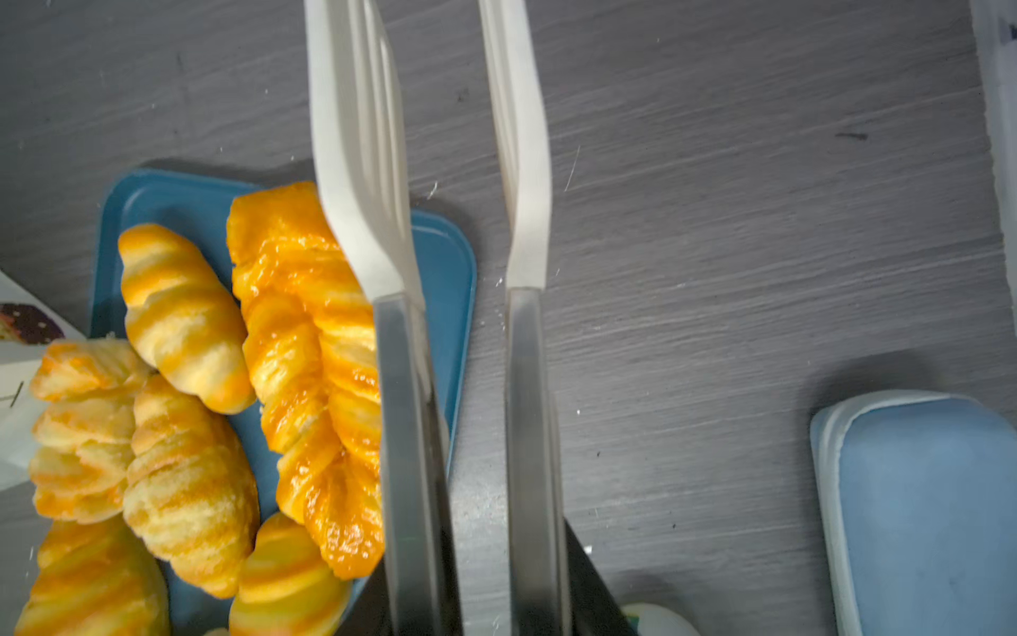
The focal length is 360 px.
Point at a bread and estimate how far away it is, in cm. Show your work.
Pixel: (185, 323)
Edges: (121, 235), (245, 408)
Size in pixels = √((245 - 121)² + (408 - 235)²) = 213 px
Actual size ≈ 13.0 cm
Distance from the camera = focal length · actual size / size in pixels = 360 · 13.0 / 213 = 22.0 cm
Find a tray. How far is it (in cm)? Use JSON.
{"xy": [181, 202], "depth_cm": 25.0}
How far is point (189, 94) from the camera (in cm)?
25.1
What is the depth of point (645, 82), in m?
0.222
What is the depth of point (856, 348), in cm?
21.5
